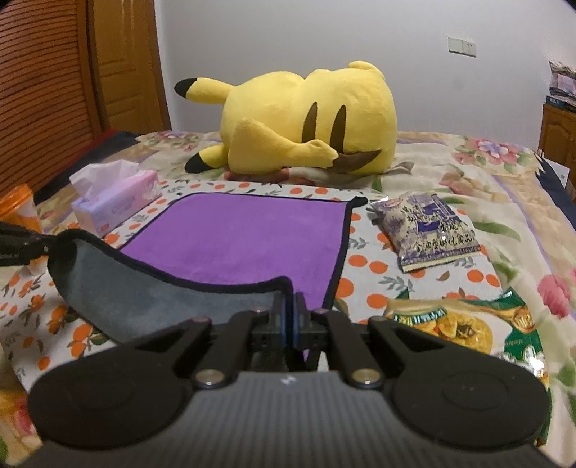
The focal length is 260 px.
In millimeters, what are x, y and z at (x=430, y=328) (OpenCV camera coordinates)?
(96, 63, 156)

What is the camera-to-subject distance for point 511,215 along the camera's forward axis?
1.169 ft

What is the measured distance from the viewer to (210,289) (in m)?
0.19

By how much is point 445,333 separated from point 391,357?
12.1 centimetres

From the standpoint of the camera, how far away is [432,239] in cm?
27.3

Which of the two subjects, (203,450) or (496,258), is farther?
(496,258)

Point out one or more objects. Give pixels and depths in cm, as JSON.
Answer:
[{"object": "green chip bag", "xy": [464, 332], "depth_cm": 14.9}, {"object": "purple snack bag", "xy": [428, 231], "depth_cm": 27.7}]

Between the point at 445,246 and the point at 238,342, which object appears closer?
the point at 238,342

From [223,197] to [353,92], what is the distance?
30.3cm

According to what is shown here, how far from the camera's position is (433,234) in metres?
0.28

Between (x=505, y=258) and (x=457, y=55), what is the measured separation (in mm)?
1404

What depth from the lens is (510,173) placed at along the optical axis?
511mm

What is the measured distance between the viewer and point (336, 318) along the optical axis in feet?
0.30

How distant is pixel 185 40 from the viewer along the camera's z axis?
1389 millimetres

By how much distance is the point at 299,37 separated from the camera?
1.23 meters

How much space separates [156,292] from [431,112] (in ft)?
5.20

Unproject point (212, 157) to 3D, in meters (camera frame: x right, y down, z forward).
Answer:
(-0.189, -0.193, 0.625)

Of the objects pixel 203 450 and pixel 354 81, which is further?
pixel 354 81
